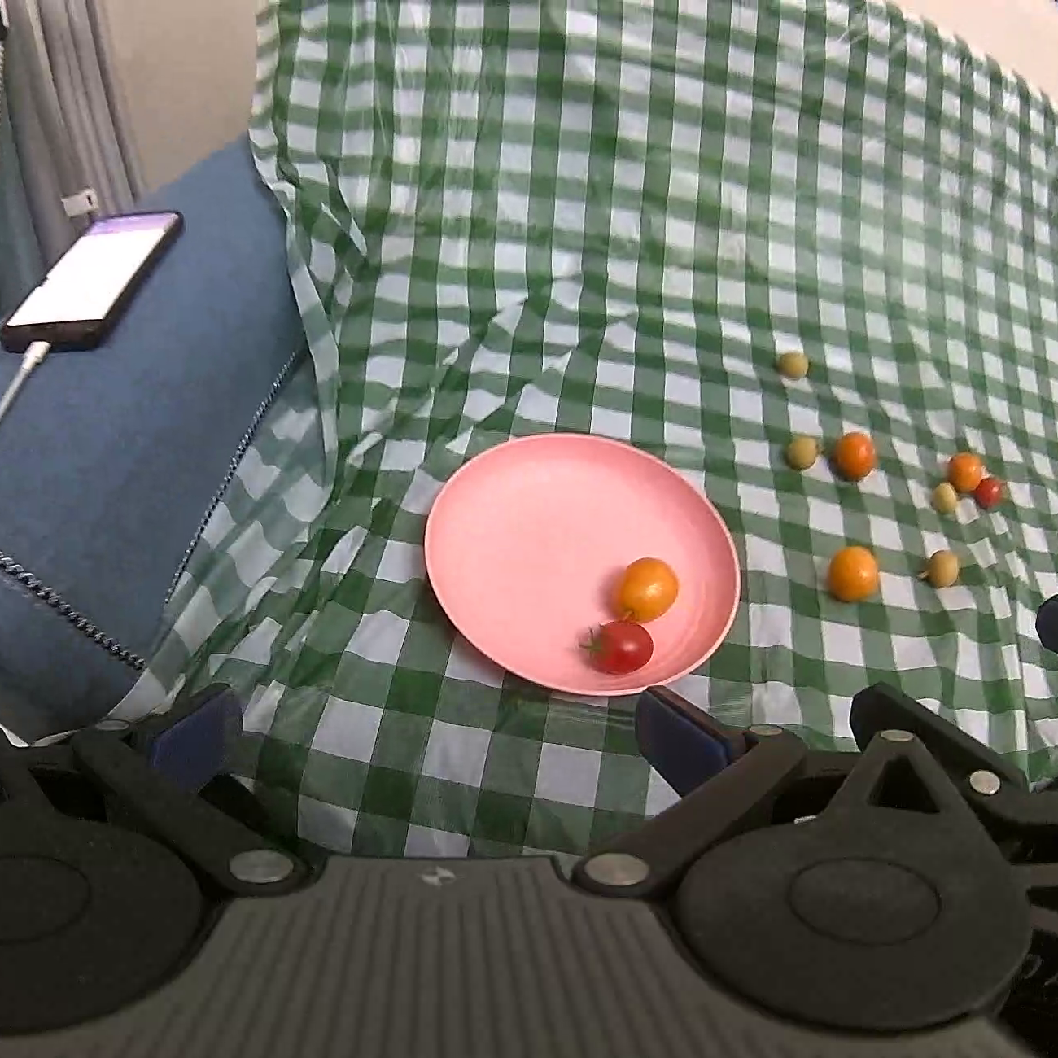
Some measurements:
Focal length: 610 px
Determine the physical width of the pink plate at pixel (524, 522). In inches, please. It measures about 7.8 inches.
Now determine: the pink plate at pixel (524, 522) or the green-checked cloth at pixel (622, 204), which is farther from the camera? The green-checked cloth is further away.
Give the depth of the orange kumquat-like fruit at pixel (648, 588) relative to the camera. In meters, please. I'd estimate 0.332 meters.
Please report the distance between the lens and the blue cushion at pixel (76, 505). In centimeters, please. About 24.8 centimeters from the camera.
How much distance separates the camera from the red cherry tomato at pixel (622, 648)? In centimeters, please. That's 31.9 centimeters.
